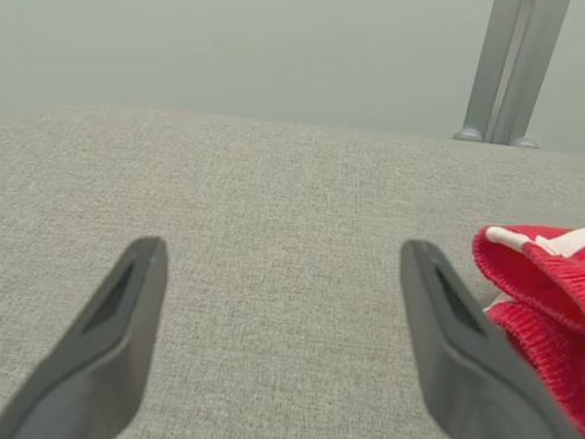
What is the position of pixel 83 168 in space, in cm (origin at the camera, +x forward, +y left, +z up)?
(36.6, 13.2, 3.3)

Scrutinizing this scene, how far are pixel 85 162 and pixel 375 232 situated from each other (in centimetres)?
19.3

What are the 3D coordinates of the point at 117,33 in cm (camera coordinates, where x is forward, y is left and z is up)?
(73.4, 22.2, 23.6)

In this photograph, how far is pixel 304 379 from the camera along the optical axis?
23.6 centimetres

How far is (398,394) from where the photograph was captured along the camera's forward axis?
0.23 metres

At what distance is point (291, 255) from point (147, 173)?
120mm

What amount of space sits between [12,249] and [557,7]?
2.068 ft

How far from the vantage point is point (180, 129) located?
0.43 m

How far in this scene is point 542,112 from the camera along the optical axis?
0.73m

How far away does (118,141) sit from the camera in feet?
1.32

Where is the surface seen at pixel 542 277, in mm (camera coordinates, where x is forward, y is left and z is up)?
(240, -101, -23)

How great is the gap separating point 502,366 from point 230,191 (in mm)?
276

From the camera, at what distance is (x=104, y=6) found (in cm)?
71.7

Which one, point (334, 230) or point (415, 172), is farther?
point (415, 172)

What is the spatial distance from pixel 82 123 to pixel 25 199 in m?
0.12

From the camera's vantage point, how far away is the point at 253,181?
35.9 centimetres

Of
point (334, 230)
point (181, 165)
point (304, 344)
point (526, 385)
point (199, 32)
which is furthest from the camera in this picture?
point (199, 32)

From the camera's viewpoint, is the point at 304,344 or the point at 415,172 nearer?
the point at 304,344

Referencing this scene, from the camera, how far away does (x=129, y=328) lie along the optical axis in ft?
0.27

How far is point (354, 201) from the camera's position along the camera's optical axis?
345mm

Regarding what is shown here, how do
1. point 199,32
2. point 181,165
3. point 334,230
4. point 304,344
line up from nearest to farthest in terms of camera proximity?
1. point 304,344
2. point 334,230
3. point 181,165
4. point 199,32

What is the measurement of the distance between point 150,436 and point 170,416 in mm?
10

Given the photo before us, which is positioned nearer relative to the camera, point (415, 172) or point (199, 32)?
point (415, 172)
